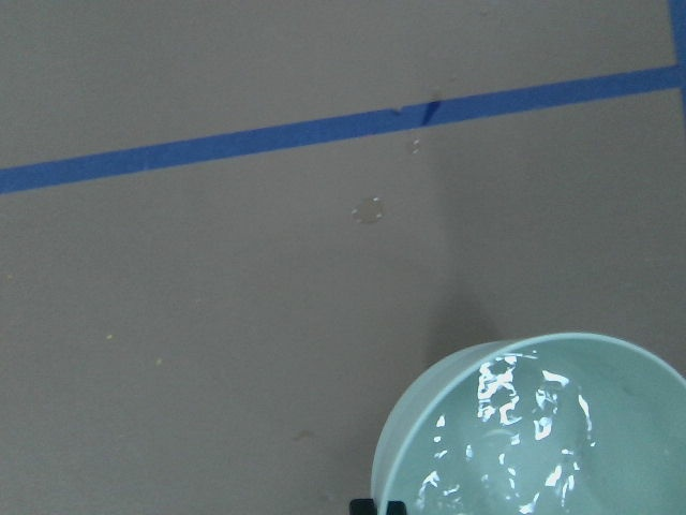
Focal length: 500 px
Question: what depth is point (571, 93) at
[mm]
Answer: Roughly 225mm.

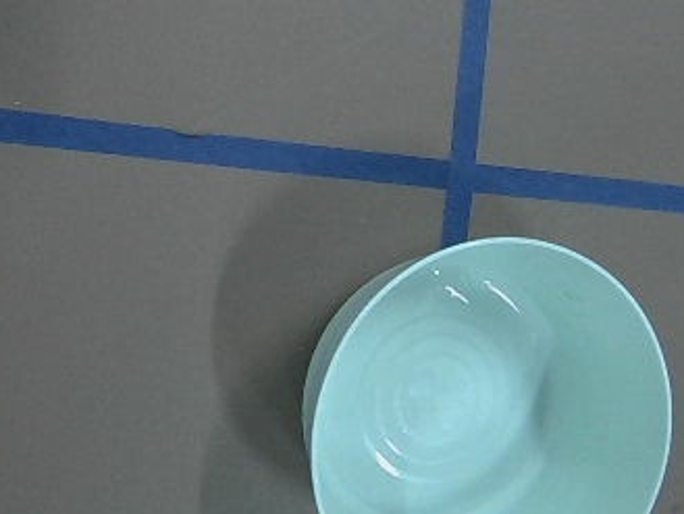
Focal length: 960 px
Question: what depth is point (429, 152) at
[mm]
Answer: Roughly 326mm.

